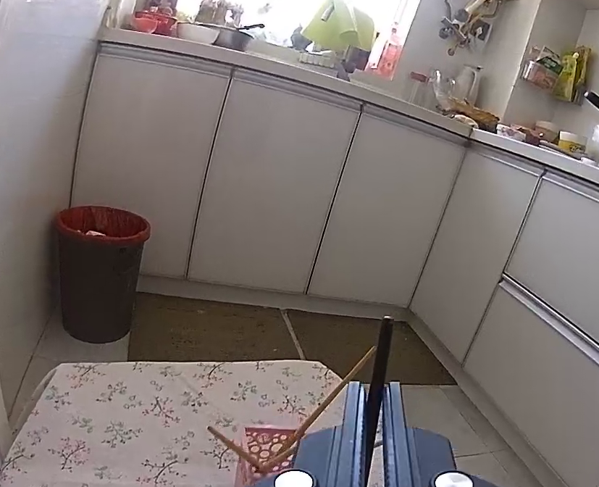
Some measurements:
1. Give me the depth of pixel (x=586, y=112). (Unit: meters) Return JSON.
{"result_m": 1.504}
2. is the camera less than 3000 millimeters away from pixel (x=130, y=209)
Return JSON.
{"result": true}
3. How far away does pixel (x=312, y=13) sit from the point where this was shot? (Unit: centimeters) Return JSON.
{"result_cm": 152.3}
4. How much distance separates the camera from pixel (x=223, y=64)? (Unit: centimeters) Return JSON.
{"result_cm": 116.8}
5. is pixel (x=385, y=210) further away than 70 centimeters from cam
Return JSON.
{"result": true}
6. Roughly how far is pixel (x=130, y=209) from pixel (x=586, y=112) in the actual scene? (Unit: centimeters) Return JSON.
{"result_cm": 172.6}
